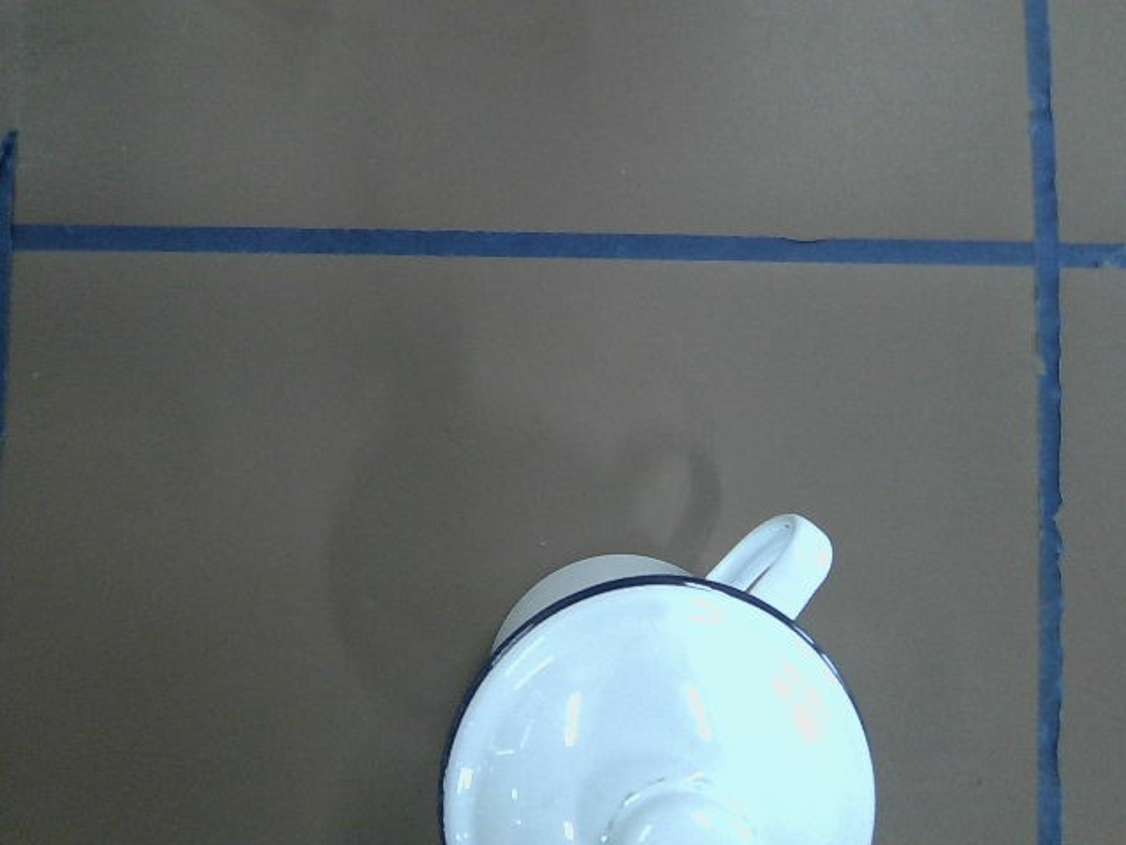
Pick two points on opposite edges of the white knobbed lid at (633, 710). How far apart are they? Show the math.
Real span ≈ 9.9 cm
Edges: (463, 710), (855, 710)
Span in the image = 855 − 463 = 392 px
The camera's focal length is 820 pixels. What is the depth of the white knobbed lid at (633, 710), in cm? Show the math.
Distance from the camera = focal length × real span ÷ span in the image = 820 × 9.9 ÷ 392 = 20.7 cm
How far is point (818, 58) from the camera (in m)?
0.318
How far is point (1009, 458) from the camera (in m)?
0.316
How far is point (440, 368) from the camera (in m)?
0.310
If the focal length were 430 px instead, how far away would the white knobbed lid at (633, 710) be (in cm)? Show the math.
Distance from the camera = focal length × real span ÷ span in the image = 430 × 9.9 ÷ 392 = 10.9 cm
